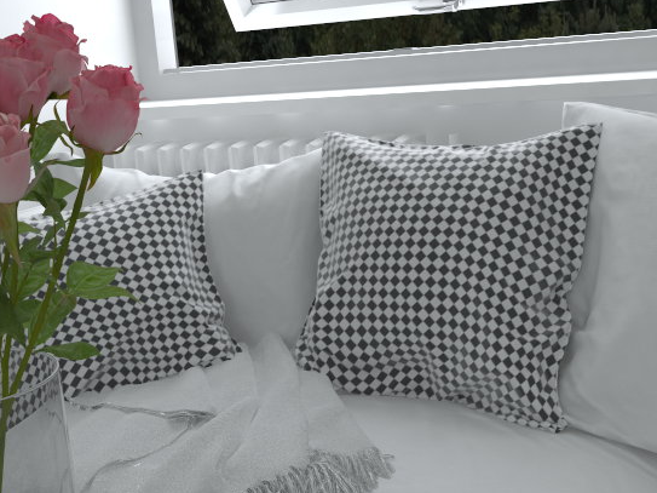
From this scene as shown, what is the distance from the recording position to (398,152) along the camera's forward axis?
1.90 meters

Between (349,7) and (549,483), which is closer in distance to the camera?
(549,483)

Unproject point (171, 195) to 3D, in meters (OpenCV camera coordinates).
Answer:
(-0.29, -0.09, 1.93)

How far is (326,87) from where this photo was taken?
8.20 feet

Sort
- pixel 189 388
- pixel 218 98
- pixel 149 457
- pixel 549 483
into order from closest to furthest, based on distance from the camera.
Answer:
pixel 549 483 < pixel 149 457 < pixel 189 388 < pixel 218 98

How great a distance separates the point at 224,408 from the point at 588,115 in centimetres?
77

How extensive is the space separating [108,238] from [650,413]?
923mm

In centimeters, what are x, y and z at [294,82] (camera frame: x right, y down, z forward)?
(-8, -39, 253)

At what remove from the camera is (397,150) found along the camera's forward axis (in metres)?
1.91

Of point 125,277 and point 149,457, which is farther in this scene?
point 125,277

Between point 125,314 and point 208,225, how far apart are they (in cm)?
26

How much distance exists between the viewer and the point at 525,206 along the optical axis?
1726 mm

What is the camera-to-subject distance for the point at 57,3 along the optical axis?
2.44 m

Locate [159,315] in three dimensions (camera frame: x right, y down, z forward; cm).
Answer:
(-29, 12, 184)

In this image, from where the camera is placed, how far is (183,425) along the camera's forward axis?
166 centimetres

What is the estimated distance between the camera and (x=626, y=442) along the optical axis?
1.57 m

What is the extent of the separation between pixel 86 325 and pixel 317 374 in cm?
40

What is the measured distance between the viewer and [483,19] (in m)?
6.64

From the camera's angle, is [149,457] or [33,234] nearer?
[149,457]

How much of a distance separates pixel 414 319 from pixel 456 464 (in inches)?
12.1

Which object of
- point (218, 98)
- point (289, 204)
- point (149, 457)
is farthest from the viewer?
point (218, 98)

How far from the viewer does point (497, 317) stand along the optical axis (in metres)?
1.66

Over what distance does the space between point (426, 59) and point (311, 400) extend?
3.15 feet
